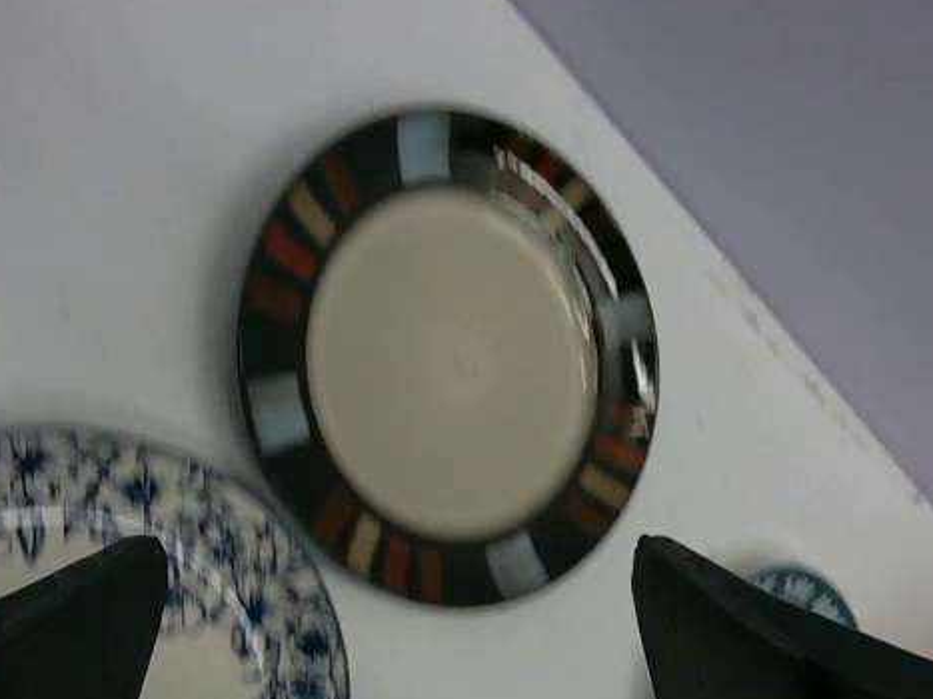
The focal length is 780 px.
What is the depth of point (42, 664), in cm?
10.2
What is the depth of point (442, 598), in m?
0.343
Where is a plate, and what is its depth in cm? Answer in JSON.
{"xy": [446, 336], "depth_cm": 36.8}
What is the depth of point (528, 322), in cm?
39.3
